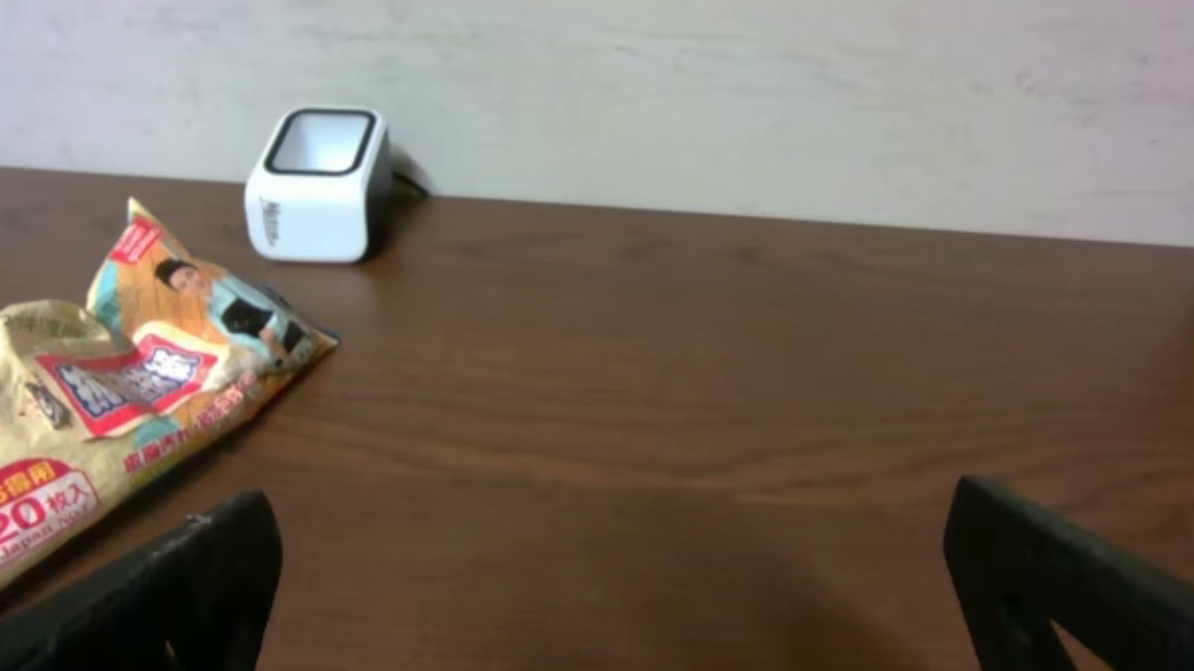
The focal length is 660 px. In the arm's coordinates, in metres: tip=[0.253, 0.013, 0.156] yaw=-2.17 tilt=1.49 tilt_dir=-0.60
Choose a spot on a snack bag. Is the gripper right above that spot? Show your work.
Snack bag: pixel (106, 387)
Going straight down, the gripper lands: below the image
Error right in the image ≈ -0.225 m
Error up in the image ≈ 0.173 m
Image right, in the arm's axes = (cos(yaw), sin(yaw)) = (cos(-2.17), sin(-2.17)) = (-0.564, -0.826)
Image up, in the arm's axes = (-sin(yaw), cos(yaw)) = (0.826, -0.564)
Move = error right · image right + error up · image up = -0.225 · (-0.564, -0.826) + 0.173 · (0.826, -0.564) = (0.270, 0.088) m
New position = tip + move = (0.253, 0.013) + (0.270, 0.088) = (0.523, 0.101) m
Distance to move = √(0.270² + 0.088²) = 0.284 m
Lined up (within 0.02 m)? 0.284 ≥ 0.02, so no
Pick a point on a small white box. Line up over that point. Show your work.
Small white box: pixel (316, 197)
Going straight down, the gripper lands: below the image
Error right in the image ≈ -0.202 m
Error up in the image ≈ 0.373 m
Image right, in the arm's axes = (cos(yaw), sin(yaw)) = (cos(-2.17), sin(-2.17)) = (-0.564, -0.826)
Image up, in the arm's axes = (-sin(yaw), cos(yaw)) = (0.826, -0.564)
Move = error right · image right + error up · image up = -0.202 · (-0.564, -0.826) + 0.373 · (0.826, -0.564) = (0.422, -0.044) m
New position = tip + move = (0.253, 0.013) + (0.422, -0.044) = (0.675, -0.031) m
Distance to move = √(0.422² + (-0.044)²) = 0.424 m
Lined up already (within 0.02 m)? 0.424 ≥ 0.02, so no
